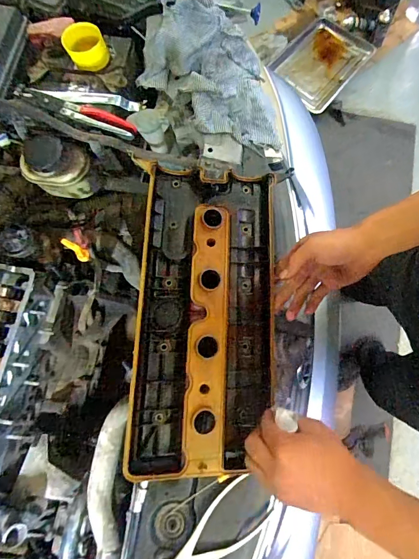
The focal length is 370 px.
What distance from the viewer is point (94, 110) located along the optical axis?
68.1 centimetres

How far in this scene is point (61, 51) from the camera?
0.720 meters

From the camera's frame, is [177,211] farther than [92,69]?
No

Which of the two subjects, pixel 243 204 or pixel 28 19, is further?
pixel 28 19

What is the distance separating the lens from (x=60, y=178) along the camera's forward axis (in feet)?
2.259

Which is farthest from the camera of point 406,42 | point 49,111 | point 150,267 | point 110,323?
point 406,42

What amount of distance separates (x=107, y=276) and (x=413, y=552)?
2.535 ft

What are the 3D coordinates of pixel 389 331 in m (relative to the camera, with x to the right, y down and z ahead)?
(0.549, 0.154, 1.091)

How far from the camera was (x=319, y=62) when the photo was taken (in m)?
1.640

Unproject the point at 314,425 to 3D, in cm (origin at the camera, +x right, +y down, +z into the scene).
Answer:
(13.3, 17.8, 47.1)

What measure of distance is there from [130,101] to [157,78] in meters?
0.070

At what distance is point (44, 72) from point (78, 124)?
160 millimetres

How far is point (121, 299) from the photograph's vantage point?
39.22 inches

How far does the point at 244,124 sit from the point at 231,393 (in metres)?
0.482

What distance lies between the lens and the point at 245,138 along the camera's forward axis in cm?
69.0

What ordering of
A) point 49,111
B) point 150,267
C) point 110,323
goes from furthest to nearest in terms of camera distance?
point 110,323 > point 49,111 > point 150,267

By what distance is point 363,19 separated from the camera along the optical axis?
66.38 inches

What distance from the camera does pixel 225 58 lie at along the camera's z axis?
26.29 inches

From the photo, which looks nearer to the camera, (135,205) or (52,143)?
(52,143)

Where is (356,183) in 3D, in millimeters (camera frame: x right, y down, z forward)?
(621, -410, 1472)

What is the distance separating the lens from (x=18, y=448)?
0.836 meters

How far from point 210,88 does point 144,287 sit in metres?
0.371

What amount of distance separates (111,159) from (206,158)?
0.593 feet
